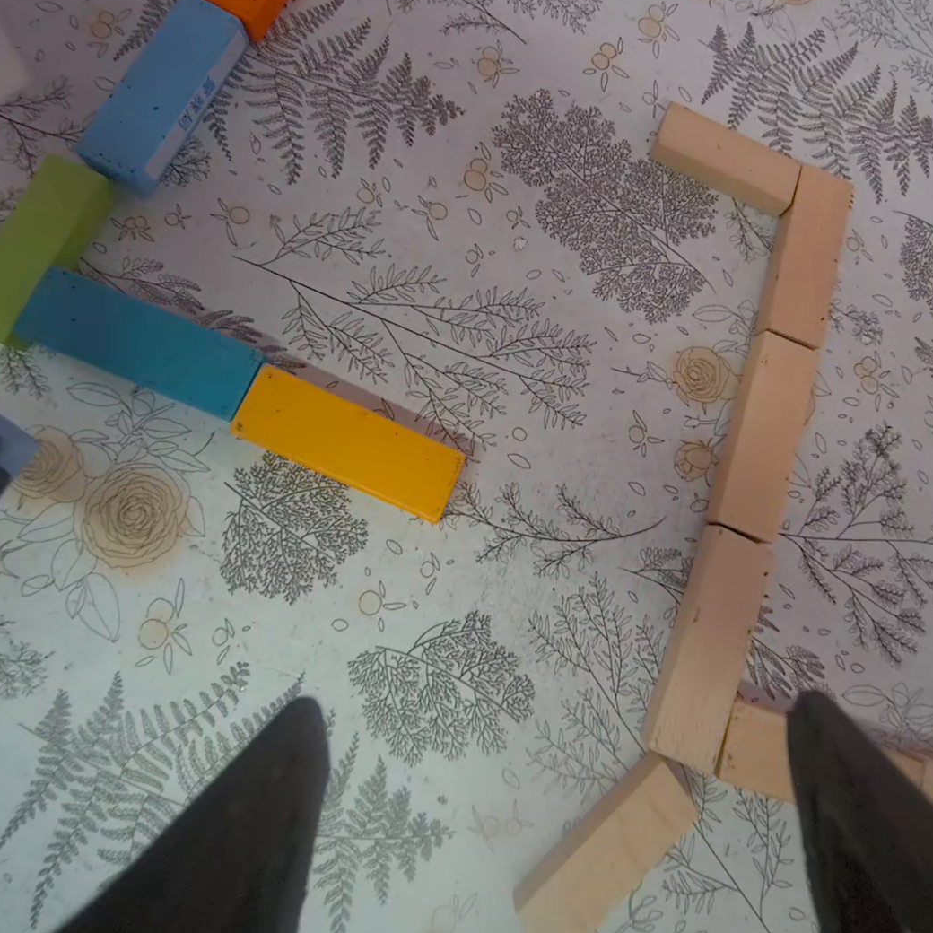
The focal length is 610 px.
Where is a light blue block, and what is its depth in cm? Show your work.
Location: (137, 135)
Edges: (109, 176), (222, 9)
Size in the image = sqrt((222 - 109)^2 + (176 - 9)^2) = 202 px
Physical size: about 8.8 cm
Distance from the camera = focal length * physical size / size in the image = 610 * 8.8 / 202 = 26.6 cm
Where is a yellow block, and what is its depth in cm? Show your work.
Location: (310, 427)
Edges: (245, 397), (452, 490)
Size in the image = sqrt((452 - 245)^2 + (490 - 397)^2) = 227 px
Physical size: about 9.1 cm
Distance from the camera = focal length * physical size / size in the image = 610 * 9.1 / 227 = 24.5 cm
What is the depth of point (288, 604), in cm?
24.6
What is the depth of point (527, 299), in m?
0.29
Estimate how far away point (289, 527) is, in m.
0.25
